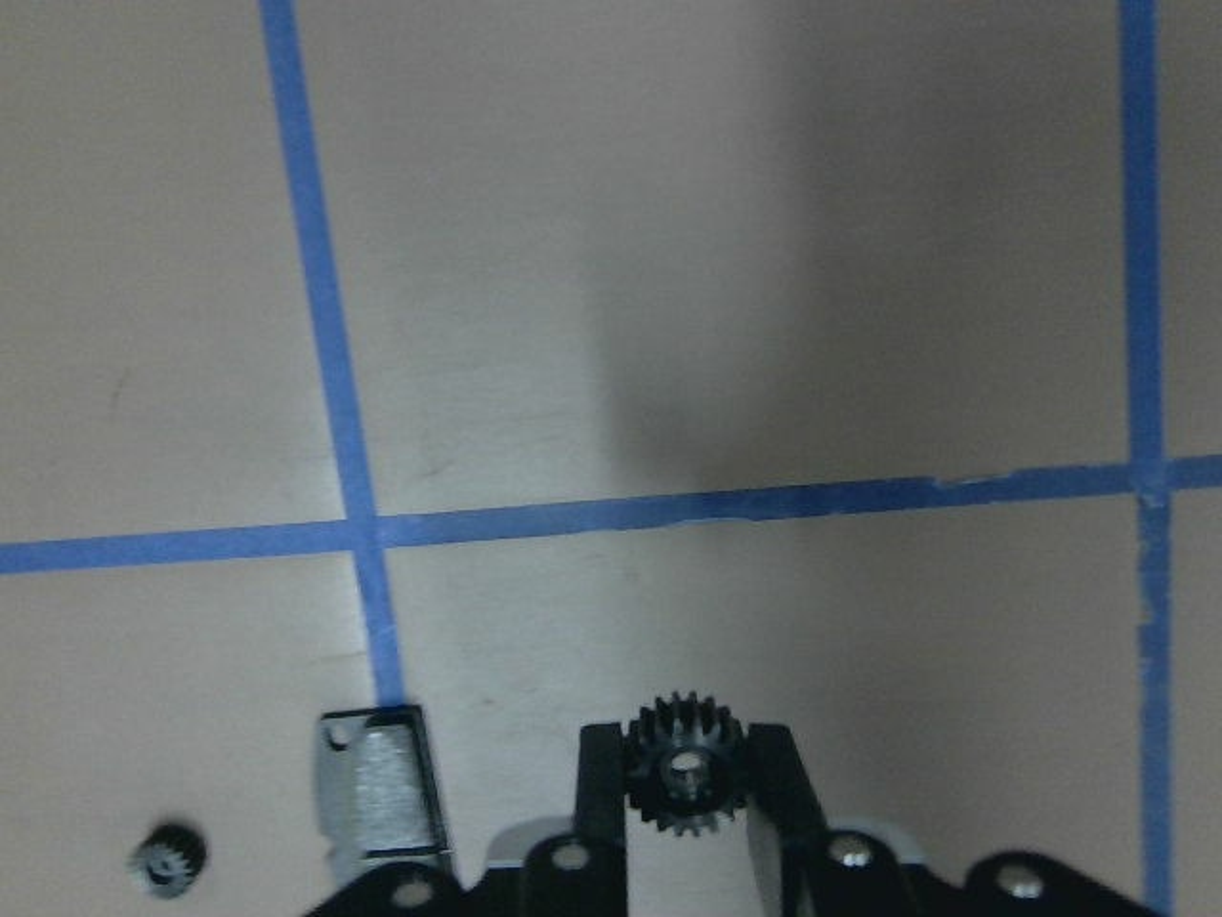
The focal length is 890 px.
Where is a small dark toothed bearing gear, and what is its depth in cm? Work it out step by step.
Location: (167, 864)
Opposite edges: (147, 838), (191, 883)
Size in the image = sqrt((191 - 147)^2 + (883 - 838)^2) = 63 px
True size ≈ 2.1 cm
Distance = focal length * true size / size in the image = 890 * 2.1 / 63 = 29.7 cm
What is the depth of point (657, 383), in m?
0.27
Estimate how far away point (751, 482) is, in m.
0.27
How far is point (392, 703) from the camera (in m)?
0.29
